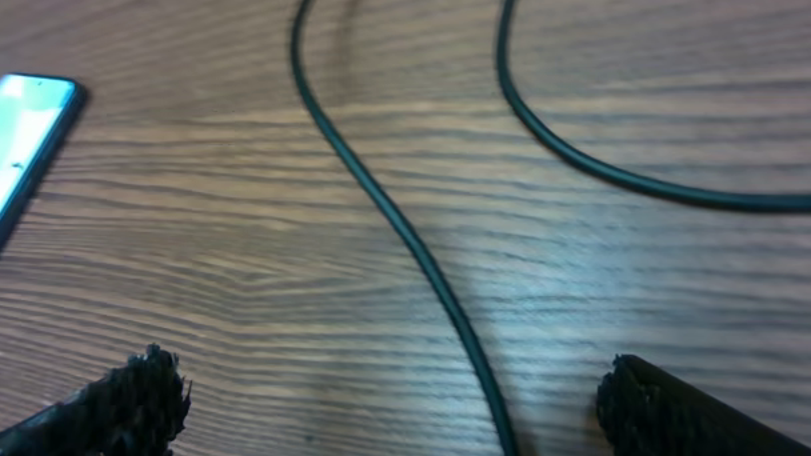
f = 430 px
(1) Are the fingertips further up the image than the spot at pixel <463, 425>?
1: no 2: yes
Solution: 2
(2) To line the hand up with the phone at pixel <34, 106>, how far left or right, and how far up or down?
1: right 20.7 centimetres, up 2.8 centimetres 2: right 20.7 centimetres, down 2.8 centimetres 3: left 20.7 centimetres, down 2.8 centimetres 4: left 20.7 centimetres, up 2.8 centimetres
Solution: 4
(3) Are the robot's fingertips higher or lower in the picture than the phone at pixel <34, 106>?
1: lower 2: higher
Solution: 1
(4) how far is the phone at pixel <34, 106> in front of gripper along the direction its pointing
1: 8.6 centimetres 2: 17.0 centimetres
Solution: 2
